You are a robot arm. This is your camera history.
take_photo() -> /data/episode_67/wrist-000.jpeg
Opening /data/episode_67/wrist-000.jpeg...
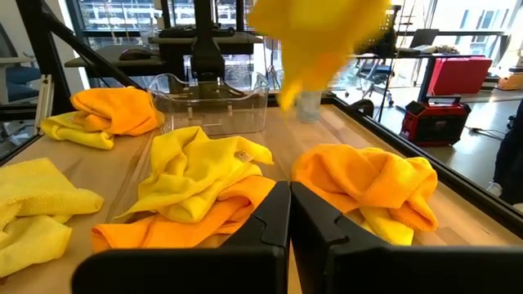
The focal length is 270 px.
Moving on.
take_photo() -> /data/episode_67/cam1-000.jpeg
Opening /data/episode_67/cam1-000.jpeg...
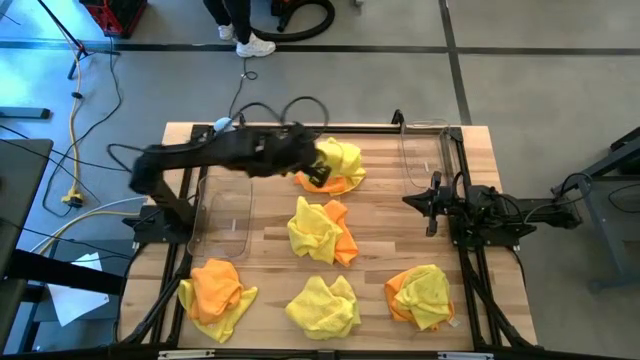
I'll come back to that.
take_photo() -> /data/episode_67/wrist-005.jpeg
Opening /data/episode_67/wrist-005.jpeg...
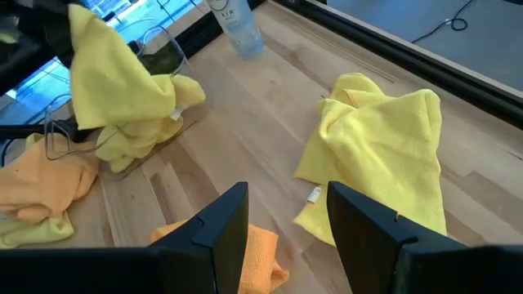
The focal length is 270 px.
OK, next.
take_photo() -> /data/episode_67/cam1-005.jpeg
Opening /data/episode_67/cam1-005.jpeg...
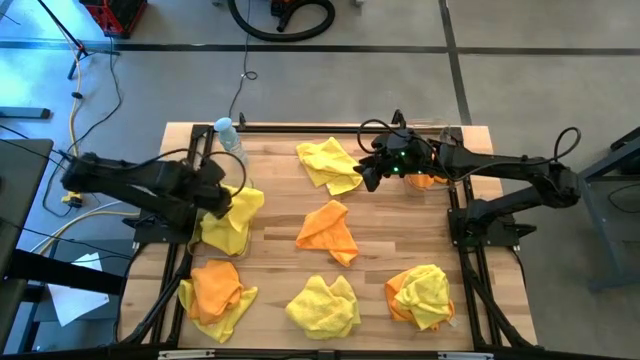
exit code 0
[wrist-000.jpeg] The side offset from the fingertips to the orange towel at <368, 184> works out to 11.7 centimetres right.
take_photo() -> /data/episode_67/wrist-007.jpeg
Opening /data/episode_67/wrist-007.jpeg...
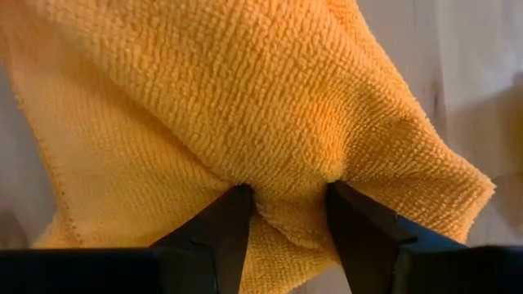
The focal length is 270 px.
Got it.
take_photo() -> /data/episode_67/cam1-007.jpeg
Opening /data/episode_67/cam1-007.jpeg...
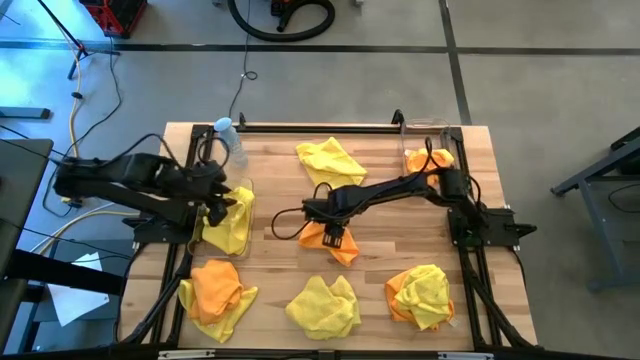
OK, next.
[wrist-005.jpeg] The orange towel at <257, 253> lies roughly 18.3 centimetres from the fingertips.
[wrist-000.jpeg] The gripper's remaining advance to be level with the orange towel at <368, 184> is 20.0 centimetres.
